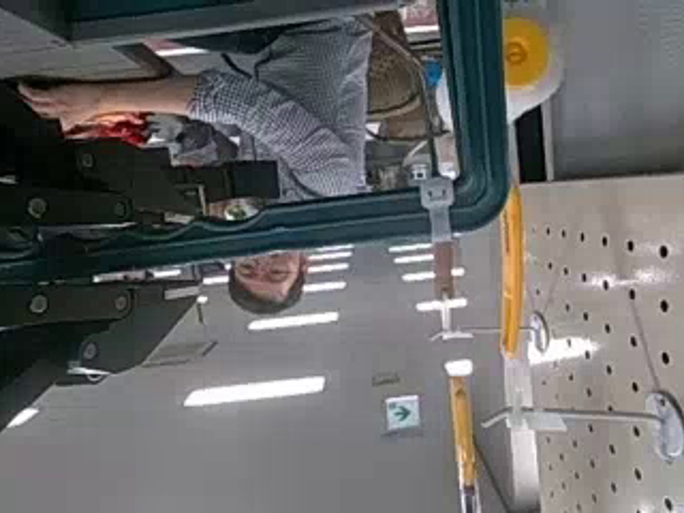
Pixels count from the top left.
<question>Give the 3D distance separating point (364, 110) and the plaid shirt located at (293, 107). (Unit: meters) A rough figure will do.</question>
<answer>0.30 m</answer>
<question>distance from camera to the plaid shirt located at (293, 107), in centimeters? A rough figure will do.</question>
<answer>97 cm</answer>
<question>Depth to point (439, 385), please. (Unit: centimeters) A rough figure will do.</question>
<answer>322 cm</answer>
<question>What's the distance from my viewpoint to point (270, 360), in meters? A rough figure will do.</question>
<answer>3.48 m</answer>
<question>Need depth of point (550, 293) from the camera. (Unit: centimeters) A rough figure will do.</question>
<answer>38 cm</answer>
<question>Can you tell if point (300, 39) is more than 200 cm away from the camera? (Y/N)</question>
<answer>N</answer>
